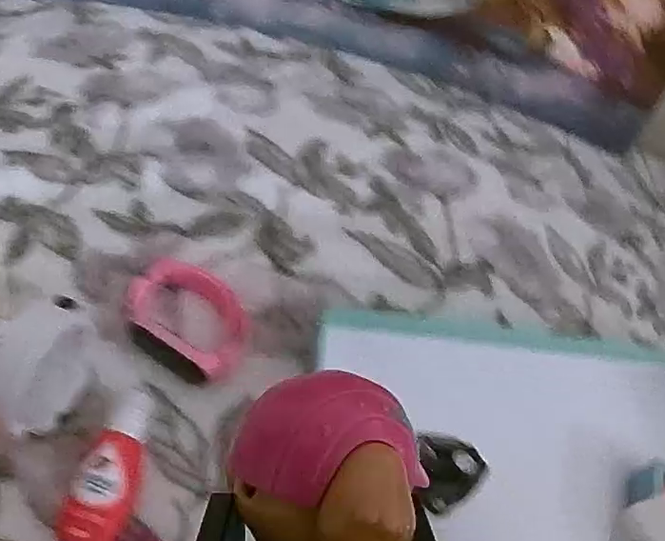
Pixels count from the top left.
For this image, is point (429, 347) less than 45 centimetres away from the camera? Yes or no?
Yes.
How far is it from point (367, 318) over to point (633, 465) in centimetres? Roughly is fine. Spell it out.
Nineteen centimetres.
At what distance from the camera does point (633, 465) appear in centimetres? Roughly is fine. Spell it out.
Thirty-one centimetres.
Point (572, 265) vs point (483, 365), which is nearer the lens?
Point (483, 365).
Find which of point (367, 160) and point (157, 312) lies farther from the camera.
Point (367, 160).
depth of point (367, 318)
Measure in centimetres. Roughly is fine. Spell it out.
Twenty-eight centimetres.
Taking depth into account, what's the distance between point (483, 365) and point (429, 347) in centimetres? Roughly is fine. Spell it out.
Four centimetres.
